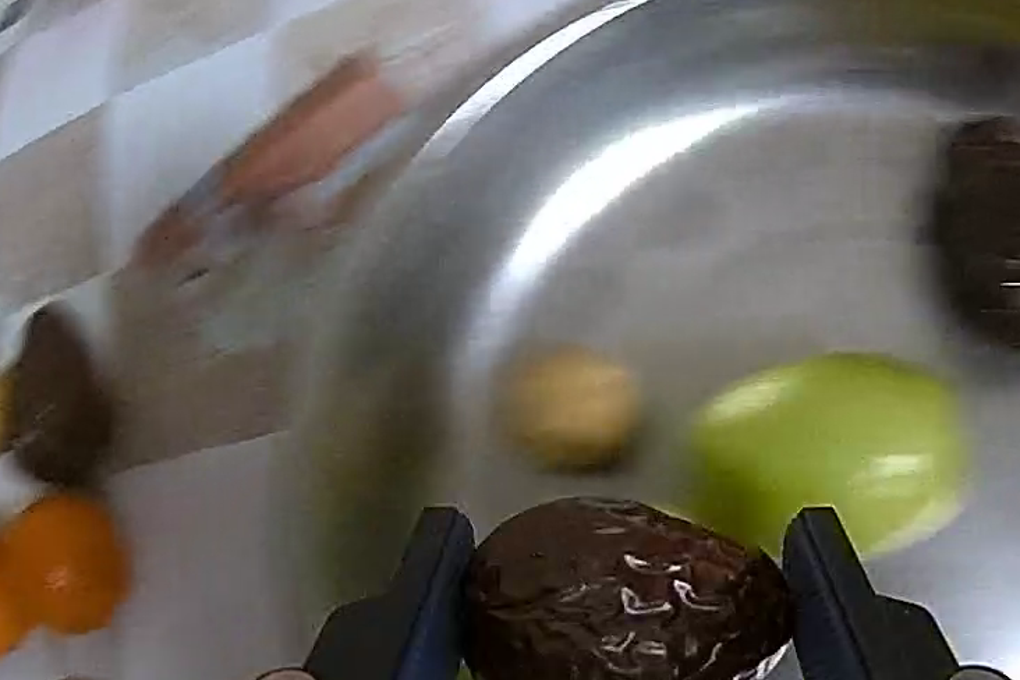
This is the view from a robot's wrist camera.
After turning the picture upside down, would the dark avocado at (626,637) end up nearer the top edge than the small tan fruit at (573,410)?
yes
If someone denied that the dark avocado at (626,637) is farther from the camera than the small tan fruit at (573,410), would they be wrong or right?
right
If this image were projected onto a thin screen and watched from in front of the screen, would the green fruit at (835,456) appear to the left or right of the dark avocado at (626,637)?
right
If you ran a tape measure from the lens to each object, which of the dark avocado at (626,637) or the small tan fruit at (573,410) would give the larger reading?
the small tan fruit
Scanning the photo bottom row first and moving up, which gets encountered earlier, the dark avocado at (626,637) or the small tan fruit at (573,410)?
the dark avocado
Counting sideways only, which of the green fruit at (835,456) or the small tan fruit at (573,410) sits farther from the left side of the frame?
the green fruit
